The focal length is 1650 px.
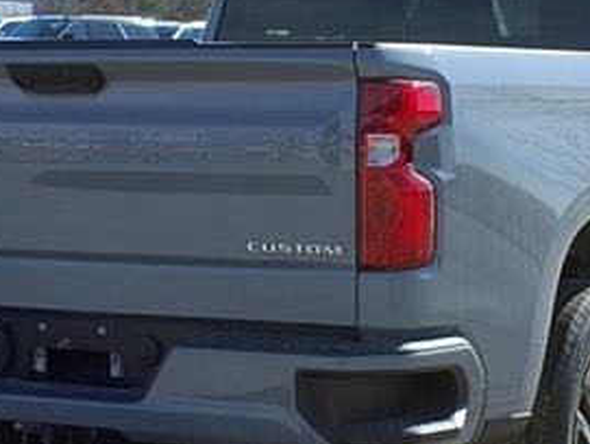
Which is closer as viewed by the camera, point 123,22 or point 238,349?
point 238,349

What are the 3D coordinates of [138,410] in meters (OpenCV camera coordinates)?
(-0.40, 0.48, 4.25)

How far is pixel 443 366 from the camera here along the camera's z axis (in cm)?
402

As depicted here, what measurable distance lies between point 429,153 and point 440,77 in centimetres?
19

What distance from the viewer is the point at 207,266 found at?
13.7 ft

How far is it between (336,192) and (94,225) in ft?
2.40

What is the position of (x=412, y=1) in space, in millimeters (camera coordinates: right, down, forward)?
(430, -809, 6009)

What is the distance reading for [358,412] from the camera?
405cm

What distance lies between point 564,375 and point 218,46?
130 cm

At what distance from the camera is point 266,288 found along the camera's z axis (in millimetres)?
4092

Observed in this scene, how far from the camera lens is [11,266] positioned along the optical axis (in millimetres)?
4486

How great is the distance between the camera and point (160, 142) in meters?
4.22

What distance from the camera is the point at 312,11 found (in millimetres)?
6244

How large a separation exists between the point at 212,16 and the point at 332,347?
2.91m

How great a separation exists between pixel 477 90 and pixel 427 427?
85cm

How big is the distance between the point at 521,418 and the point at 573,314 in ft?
1.36

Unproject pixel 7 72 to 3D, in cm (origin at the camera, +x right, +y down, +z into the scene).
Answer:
(-77, -40, 446)

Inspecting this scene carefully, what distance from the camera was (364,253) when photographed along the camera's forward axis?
397cm

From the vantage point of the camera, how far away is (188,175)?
4178mm

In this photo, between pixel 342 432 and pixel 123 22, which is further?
pixel 123 22

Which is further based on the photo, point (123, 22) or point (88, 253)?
point (123, 22)
